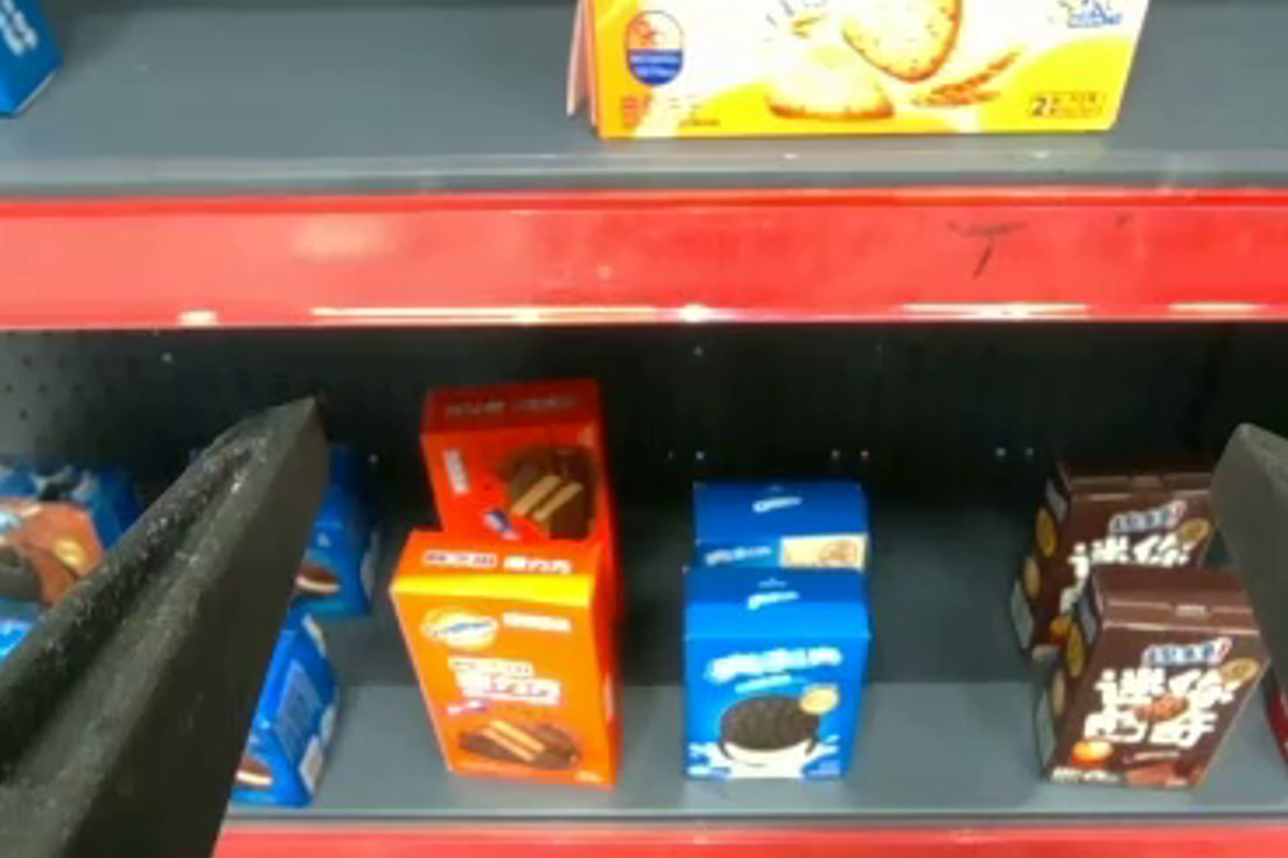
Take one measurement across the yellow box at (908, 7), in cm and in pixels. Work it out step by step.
True span ≈ 16.6 cm
Endpoints: (586, 7), (1146, 7)
Span in pixels = 1146 − 586 = 560 px
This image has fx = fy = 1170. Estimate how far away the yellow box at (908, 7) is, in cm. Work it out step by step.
Depth = focal length × true span ÷ span in pixels = 1170 × 16.6 ÷ 560 = 34.7 cm
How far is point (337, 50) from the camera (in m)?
0.42
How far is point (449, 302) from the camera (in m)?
0.38
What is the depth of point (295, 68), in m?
0.42
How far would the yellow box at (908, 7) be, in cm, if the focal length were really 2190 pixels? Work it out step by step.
Depth = focal length × true span ÷ span in pixels = 2190 × 16.6 ÷ 560 = 64.9 cm
